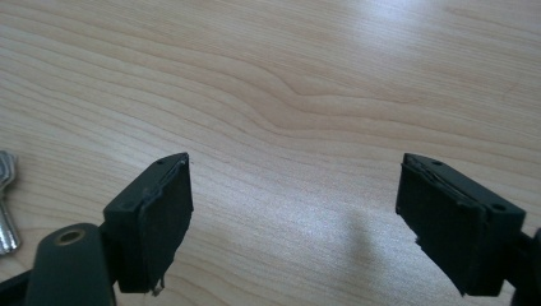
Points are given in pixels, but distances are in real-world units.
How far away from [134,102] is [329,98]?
11.1 centimetres

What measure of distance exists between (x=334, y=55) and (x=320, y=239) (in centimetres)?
11.2

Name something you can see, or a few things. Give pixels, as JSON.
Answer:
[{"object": "keys", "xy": [0, 205]}]

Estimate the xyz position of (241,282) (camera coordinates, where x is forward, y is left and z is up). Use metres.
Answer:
(0.114, 0.012, -0.053)

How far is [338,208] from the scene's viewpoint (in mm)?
127

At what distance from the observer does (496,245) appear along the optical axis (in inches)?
2.47

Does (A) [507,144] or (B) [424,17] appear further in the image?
(B) [424,17]

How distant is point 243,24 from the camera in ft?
0.61

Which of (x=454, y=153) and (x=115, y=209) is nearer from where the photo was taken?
(x=115, y=209)

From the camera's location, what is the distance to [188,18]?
19.1 cm

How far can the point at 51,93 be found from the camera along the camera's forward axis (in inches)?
6.41

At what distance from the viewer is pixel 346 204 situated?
0.421 ft

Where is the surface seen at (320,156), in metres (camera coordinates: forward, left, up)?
(0.140, -0.026, -0.002)

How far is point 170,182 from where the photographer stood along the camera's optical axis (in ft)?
0.26

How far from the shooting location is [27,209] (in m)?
0.13

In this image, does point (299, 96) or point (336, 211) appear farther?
point (299, 96)

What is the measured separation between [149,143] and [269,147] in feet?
0.21

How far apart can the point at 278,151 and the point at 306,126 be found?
21mm
